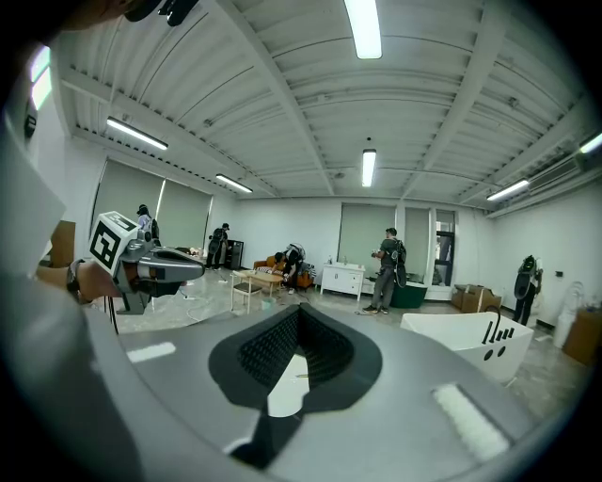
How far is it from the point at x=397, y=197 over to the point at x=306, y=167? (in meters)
2.471 m.

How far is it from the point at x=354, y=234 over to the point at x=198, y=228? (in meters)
5.166 m.

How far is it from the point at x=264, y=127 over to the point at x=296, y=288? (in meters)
3.610 m.

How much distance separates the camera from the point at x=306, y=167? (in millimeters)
2933 mm.

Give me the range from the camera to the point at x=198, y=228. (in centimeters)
438.0 cm.

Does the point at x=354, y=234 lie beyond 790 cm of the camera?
Nope.

